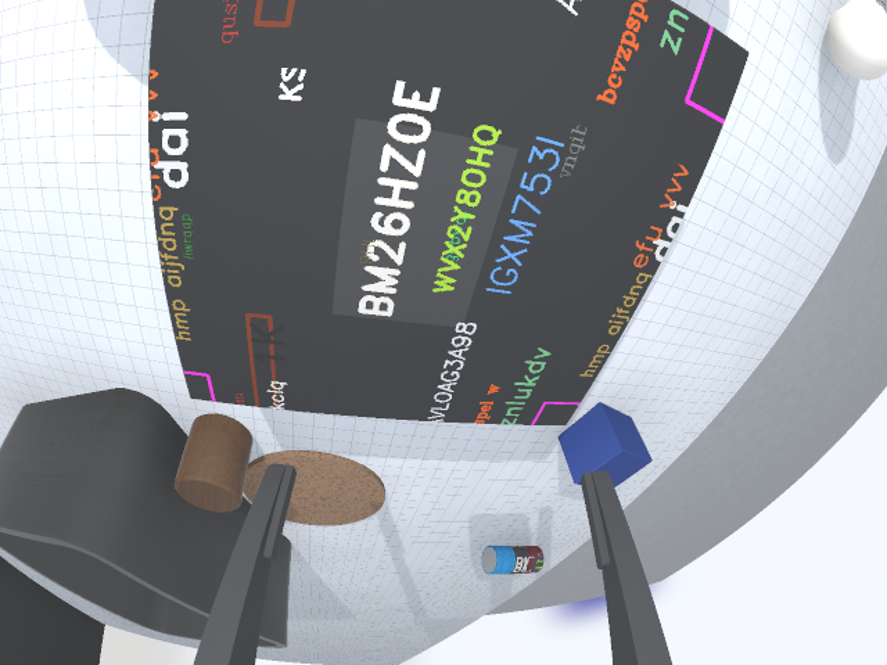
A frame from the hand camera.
- L/R offset from the fingertips to the coaster near [323, 486]: 70 mm to the left
- the bin near [122, 514] side-to-side offset from the jaws: 134 mm to the left
- the cube near [604, 445] lateral position vs fingertips: 83 mm to the right
- fingertips to the cylinder near [215, 463]: 114 mm
